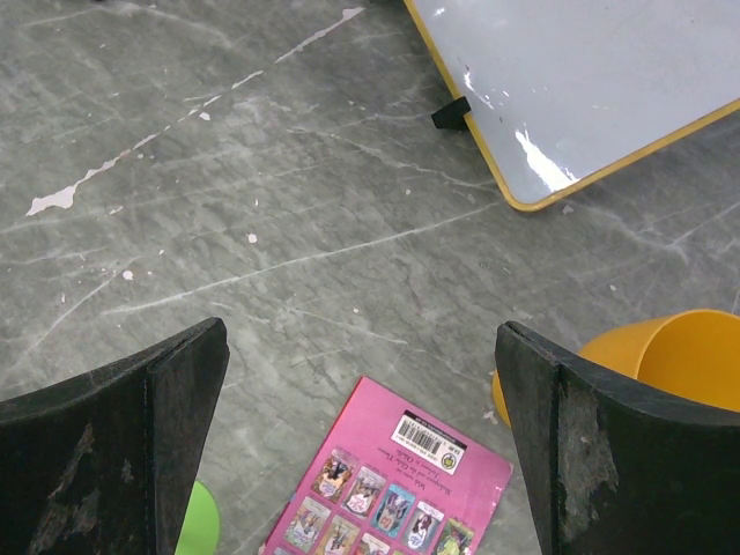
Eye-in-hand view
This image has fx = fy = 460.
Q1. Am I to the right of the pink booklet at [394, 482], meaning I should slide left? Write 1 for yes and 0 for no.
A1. 0

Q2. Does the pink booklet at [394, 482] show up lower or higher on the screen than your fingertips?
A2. The pink booklet at [394, 482] is lower in the picture.

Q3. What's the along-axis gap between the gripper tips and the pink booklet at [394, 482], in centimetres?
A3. 0.8 cm in the pointing direction.

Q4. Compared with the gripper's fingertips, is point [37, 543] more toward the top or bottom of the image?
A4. Point [37, 543] is nearer the bottom of the image than the gripper's fingertips.

